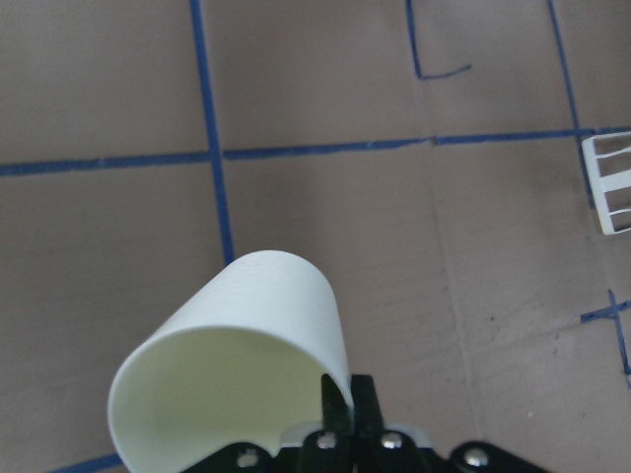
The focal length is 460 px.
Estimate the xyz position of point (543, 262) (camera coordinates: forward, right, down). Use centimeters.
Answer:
(56.6, 27.9, 3.0)

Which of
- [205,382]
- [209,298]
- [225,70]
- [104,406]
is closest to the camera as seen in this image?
[209,298]

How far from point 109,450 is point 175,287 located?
13.9cm

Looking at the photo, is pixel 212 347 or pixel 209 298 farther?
pixel 212 347

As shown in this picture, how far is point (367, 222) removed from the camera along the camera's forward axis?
1.581 ft

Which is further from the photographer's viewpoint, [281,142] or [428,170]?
[428,170]

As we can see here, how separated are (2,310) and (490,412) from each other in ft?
1.576

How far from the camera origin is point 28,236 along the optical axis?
366 mm

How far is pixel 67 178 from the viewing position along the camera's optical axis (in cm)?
38.3

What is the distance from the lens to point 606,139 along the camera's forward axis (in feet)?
2.090

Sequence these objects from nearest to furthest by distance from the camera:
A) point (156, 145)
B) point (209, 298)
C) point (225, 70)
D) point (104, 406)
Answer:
point (209, 298), point (104, 406), point (156, 145), point (225, 70)

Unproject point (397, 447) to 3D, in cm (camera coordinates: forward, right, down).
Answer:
(11.0, 1.9, 5.0)

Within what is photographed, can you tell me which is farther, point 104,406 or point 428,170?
point 428,170

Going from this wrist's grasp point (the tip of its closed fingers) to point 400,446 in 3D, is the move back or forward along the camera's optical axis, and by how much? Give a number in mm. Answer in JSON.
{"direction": "back", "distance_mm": 50}

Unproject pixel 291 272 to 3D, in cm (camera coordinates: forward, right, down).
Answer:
(18.7, -1.1, 1.4)

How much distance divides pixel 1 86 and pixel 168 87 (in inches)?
5.21

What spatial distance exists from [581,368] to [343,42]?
482 millimetres

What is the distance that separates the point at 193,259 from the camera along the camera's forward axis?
41.1 cm

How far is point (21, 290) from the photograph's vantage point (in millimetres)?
360

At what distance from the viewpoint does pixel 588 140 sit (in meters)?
0.618

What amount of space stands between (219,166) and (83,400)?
23.0 centimetres

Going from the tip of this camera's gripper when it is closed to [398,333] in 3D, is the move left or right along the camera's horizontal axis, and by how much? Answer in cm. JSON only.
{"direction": "right", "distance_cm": 7.2}

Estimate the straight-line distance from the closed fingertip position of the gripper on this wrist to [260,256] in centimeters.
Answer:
7.2

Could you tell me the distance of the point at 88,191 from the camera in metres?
0.387

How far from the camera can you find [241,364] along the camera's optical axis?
197mm

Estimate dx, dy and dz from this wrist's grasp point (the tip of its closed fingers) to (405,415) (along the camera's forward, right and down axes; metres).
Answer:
(0.306, 0.077, 0.123)

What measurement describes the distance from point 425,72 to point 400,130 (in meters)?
0.085
